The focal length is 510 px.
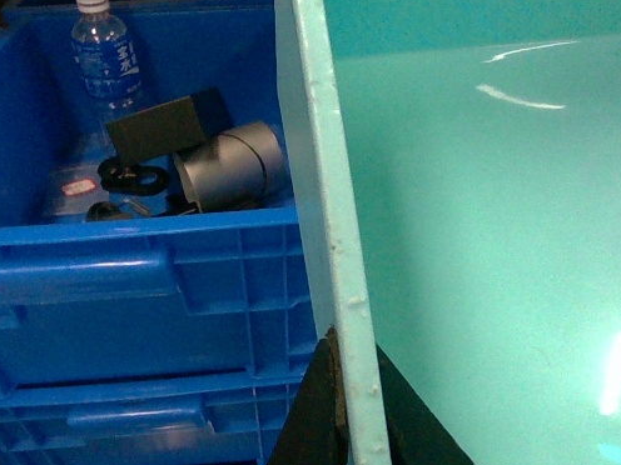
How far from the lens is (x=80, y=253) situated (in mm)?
279

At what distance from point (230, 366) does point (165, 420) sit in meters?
0.08

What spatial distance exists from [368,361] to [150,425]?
0.38 m

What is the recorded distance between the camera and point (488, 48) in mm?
185

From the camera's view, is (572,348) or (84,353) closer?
(572,348)

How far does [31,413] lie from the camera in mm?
387

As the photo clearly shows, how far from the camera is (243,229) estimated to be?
11.30 inches

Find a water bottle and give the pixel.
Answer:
(102, 53)

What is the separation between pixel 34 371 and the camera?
1.186ft

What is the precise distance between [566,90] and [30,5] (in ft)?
2.03

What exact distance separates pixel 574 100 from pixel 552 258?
0.06 m

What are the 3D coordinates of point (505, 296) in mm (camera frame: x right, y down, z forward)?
(62, 21, 162)

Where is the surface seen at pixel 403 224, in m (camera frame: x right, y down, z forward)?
(0.031, -0.003, 0.168)

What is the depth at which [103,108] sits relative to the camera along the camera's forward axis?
57.9 centimetres

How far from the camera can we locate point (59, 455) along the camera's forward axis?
0.43 m

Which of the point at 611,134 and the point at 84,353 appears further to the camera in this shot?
the point at 84,353

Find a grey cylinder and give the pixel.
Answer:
(227, 164)

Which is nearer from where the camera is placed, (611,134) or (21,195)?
(611,134)

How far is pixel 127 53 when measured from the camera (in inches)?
21.45
